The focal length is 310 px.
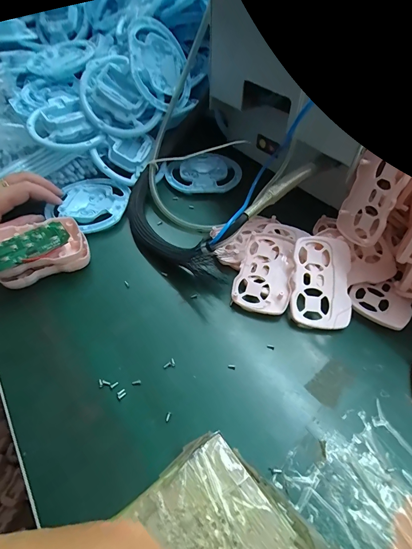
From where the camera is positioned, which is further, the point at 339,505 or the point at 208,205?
the point at 208,205

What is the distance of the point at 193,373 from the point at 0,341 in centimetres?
16.8

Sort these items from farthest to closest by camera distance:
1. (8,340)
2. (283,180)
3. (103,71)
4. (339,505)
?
(103,71), (283,180), (8,340), (339,505)

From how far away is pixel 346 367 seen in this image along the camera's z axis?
0.27 meters

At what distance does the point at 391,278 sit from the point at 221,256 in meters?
0.17

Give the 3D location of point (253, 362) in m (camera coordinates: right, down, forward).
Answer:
(0.041, 0.076, 0.270)

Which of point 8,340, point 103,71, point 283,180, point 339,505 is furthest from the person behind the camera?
point 103,71

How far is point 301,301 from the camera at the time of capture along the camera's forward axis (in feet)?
0.96

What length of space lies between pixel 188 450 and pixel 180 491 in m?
0.02

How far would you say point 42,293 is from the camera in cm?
31.2

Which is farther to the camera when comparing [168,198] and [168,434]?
[168,198]

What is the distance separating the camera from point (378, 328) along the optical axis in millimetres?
287

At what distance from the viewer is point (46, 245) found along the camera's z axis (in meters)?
0.31

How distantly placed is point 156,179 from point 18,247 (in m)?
0.20

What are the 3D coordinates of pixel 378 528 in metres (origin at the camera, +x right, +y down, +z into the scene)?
(0.109, 0.160, 0.197)

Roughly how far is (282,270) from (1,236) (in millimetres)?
283

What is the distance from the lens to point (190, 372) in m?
0.26

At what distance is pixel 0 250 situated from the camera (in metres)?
0.30

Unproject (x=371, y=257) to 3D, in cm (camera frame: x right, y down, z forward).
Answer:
(16.6, -1.7, 31.5)

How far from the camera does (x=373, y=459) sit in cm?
22.2

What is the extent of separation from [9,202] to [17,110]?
238mm

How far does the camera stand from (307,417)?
0.789ft

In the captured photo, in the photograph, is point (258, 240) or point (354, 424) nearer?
point (354, 424)
